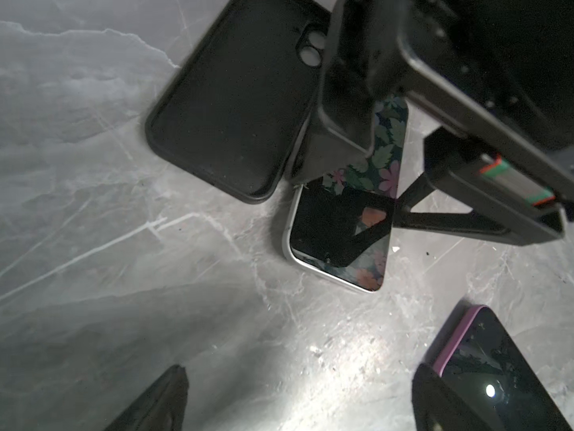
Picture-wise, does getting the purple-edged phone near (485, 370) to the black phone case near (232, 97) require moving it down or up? Up
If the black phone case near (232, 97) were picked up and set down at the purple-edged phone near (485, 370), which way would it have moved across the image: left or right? Right
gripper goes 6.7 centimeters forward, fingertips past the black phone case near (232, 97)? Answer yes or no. No
